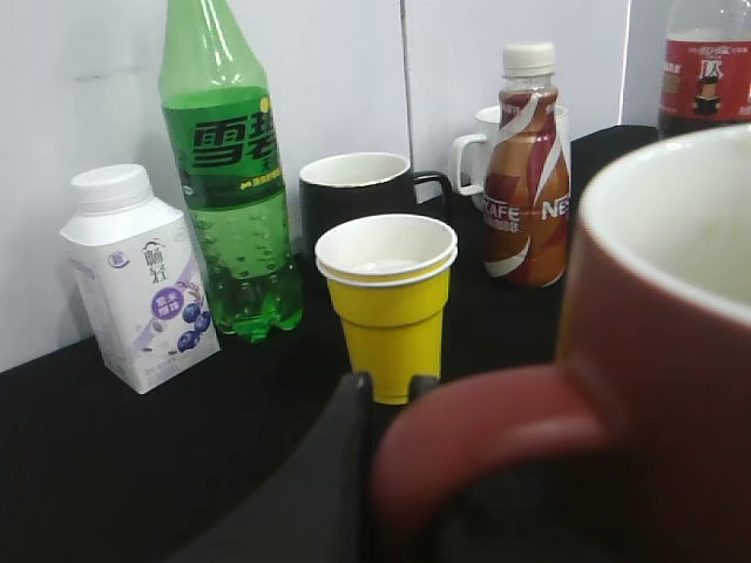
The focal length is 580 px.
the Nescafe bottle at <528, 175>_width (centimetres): 4.9
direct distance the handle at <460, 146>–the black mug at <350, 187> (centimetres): 16.6
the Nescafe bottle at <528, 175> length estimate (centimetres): 15.5
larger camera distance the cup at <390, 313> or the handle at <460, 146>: handle
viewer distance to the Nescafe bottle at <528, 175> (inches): 14.5
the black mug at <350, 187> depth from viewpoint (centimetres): 36.9
